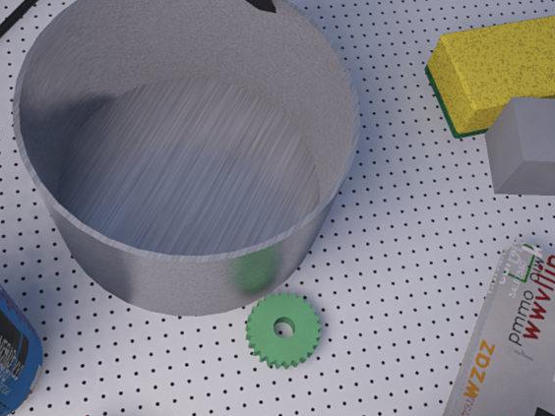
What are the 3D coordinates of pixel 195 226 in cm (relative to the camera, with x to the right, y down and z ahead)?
(-4.9, 1.1, 42.0)

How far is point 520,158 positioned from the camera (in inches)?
16.60

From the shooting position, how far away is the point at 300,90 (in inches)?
16.81

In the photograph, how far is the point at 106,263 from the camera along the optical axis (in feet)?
1.124

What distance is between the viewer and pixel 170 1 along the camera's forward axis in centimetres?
40.0

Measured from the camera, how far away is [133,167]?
432 millimetres

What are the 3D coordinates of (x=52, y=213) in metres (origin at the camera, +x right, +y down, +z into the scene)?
(-0.108, 0.003, 0.340)

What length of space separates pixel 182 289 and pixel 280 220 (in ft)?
0.316

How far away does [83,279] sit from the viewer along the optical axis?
1.321 feet

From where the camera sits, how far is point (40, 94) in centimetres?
37.2

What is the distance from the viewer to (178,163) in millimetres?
437

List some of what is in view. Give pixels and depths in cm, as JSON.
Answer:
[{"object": "gear", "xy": [276, 344], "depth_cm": 38.7}, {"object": "pot", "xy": [189, 133], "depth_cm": 44.7}, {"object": "sponge", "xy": [504, 70], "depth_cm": 45.3}, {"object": "block", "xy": [537, 147], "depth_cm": 42.2}]
